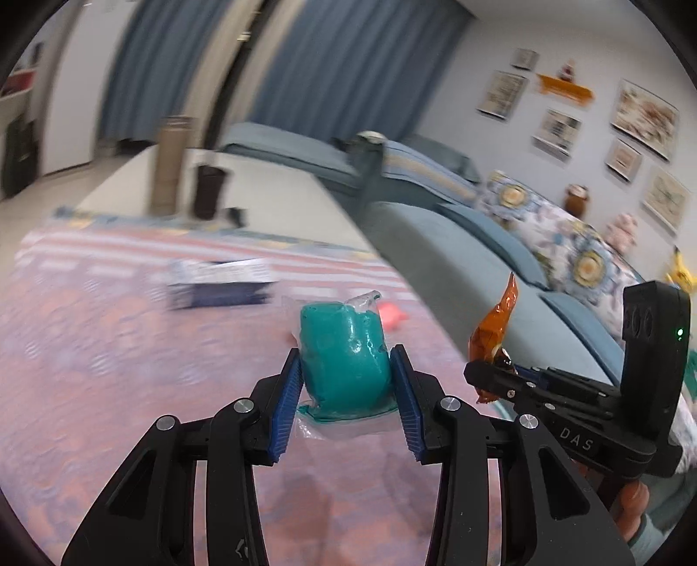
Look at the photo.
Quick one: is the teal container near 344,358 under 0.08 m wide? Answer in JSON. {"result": true}
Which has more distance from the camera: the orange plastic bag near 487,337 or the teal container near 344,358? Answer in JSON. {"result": "orange plastic bag"}
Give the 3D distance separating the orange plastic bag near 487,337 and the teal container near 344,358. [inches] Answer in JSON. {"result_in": 4.4}
